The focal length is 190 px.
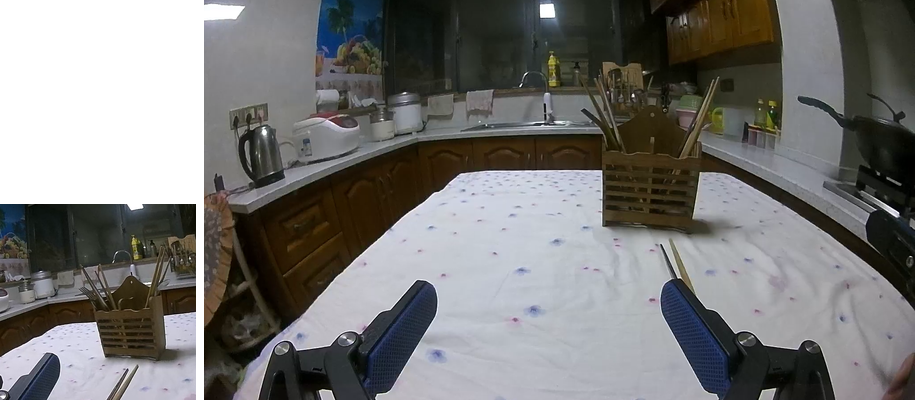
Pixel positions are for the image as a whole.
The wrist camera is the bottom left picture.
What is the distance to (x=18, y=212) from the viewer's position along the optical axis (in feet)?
7.594

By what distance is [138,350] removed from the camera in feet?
1.342

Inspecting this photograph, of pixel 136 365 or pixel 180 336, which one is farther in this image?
pixel 180 336

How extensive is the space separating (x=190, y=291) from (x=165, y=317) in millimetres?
754

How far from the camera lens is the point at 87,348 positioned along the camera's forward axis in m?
0.538

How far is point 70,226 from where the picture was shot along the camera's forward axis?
7.706 feet

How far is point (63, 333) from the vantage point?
73.7 cm

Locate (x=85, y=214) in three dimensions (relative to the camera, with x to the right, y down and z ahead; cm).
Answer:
(-19.1, -108.9, 227.9)

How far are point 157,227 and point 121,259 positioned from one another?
0.547 metres

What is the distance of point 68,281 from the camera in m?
2.248

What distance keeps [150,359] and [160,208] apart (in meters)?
2.028

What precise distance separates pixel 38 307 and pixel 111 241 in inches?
45.45

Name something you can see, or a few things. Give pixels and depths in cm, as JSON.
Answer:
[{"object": "holder", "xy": [131, 334], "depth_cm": 41.2}]

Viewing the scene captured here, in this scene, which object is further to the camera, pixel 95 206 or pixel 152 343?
pixel 95 206

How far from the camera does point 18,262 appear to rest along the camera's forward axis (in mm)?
2348

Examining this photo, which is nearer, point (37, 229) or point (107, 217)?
point (107, 217)

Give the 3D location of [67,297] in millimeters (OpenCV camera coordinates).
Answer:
(-286, -41, 1788)

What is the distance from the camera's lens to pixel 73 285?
224.0 cm
